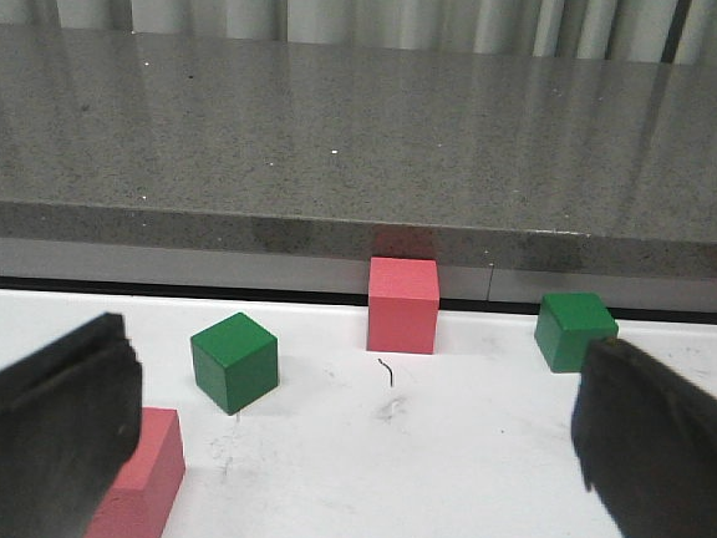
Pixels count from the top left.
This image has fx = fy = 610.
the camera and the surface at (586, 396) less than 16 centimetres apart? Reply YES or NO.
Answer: YES
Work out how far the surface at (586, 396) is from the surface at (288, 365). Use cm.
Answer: ~44.2 centimetres
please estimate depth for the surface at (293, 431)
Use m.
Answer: ~0.469 metres
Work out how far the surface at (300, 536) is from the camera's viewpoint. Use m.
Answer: ~0.401 metres
